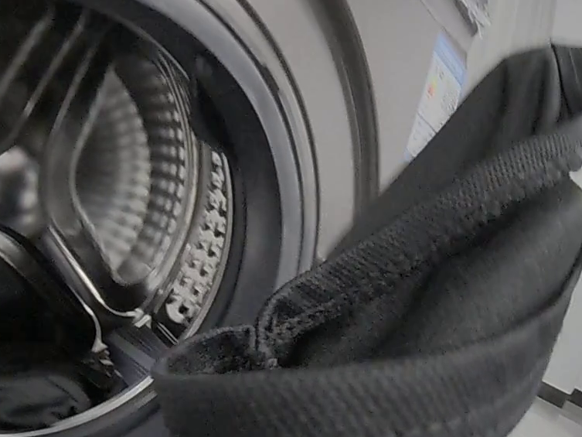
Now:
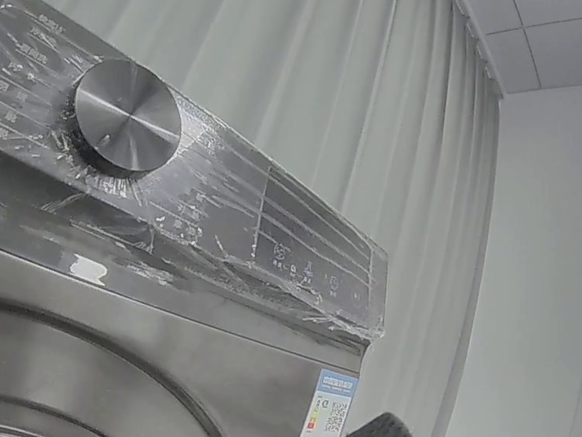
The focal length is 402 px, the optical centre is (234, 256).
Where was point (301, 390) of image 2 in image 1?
[423, 43]
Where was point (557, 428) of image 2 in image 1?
out of view
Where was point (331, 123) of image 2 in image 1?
out of view
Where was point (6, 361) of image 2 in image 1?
out of view
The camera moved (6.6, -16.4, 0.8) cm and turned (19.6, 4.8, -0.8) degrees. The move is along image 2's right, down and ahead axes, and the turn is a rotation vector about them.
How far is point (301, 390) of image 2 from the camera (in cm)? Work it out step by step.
In image 1: (423, 43)
Lens distortion: too large to triangulate
Depth ≈ 30.5 cm
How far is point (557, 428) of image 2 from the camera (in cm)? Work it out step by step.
In image 1: out of view, so can't triangulate
Depth ≈ 170.6 cm
